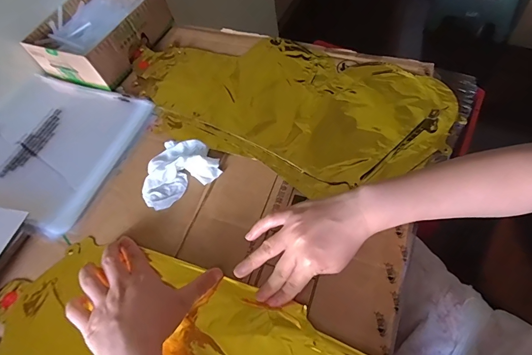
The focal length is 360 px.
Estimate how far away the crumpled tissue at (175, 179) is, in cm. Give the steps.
Opposite edges: (145, 203), (219, 159)
True span ≈ 10.8 cm
Span in pixels = √((219 − 145)² + (203 − 159)²) = 86 px
Depth = focal length × true span ÷ span in pixels = 360 × 10.8 ÷ 86 = 45.2 cm
